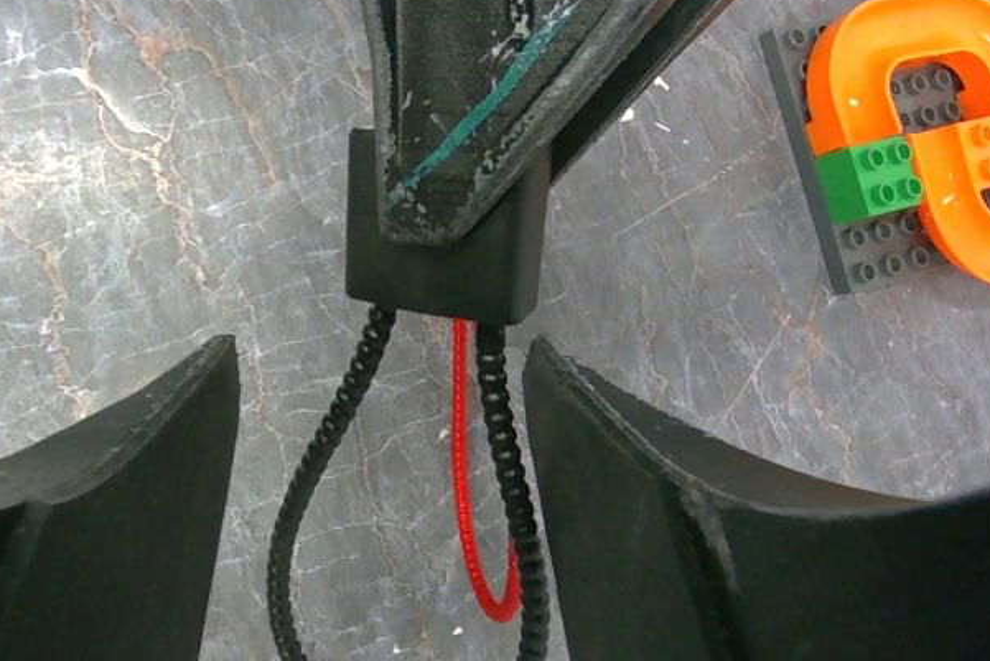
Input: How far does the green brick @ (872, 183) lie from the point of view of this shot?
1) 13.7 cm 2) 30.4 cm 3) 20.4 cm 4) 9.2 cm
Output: 2
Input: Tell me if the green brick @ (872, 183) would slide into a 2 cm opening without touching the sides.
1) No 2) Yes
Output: 1
